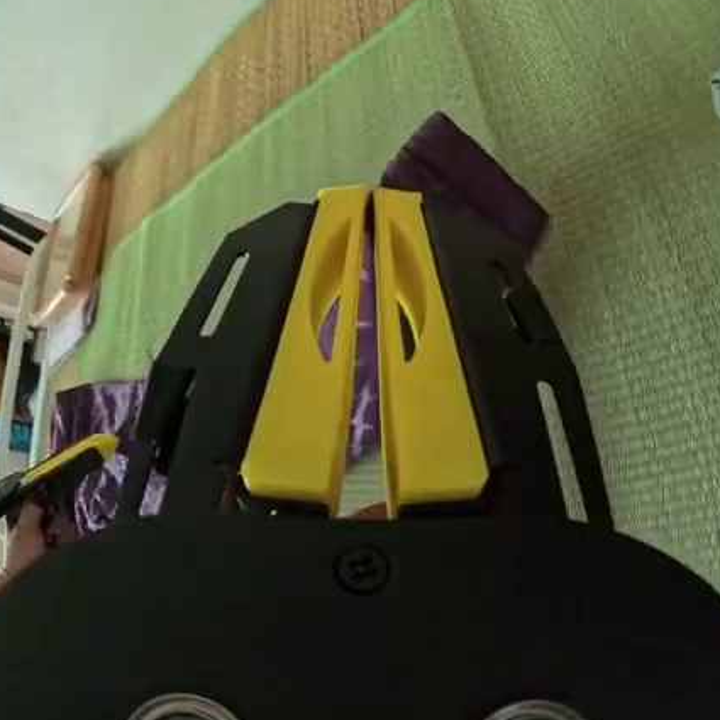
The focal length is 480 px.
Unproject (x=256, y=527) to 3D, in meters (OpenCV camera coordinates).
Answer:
(-0.012, 0.021, 0.058)

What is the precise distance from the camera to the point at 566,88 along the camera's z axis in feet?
0.829

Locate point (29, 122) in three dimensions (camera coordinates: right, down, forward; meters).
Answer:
(-0.705, -0.439, 0.772)

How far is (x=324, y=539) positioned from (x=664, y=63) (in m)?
0.301

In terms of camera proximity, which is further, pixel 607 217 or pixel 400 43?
pixel 400 43

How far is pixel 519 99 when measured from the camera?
0.908 ft

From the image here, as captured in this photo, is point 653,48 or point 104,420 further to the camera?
point 104,420

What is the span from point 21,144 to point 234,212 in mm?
741

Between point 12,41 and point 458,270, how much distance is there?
3.077ft

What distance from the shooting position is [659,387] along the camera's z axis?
0.711 feet

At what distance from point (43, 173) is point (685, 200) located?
1.238 meters

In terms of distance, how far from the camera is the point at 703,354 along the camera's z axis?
202 millimetres

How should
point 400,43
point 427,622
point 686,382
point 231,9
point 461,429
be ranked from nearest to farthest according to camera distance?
point 427,622
point 461,429
point 686,382
point 400,43
point 231,9

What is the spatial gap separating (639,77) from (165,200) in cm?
66.4

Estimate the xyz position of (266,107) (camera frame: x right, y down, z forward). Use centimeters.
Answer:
(-11.5, -29.3, 50.6)

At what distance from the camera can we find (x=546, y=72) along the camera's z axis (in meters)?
0.263

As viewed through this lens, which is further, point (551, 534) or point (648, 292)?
point (648, 292)

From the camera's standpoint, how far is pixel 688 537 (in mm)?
200

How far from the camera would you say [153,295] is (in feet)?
2.140

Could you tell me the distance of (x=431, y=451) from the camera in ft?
0.234

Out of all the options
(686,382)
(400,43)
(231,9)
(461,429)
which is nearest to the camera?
(461,429)

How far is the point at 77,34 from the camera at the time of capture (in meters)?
0.582

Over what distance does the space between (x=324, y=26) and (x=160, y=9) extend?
335mm
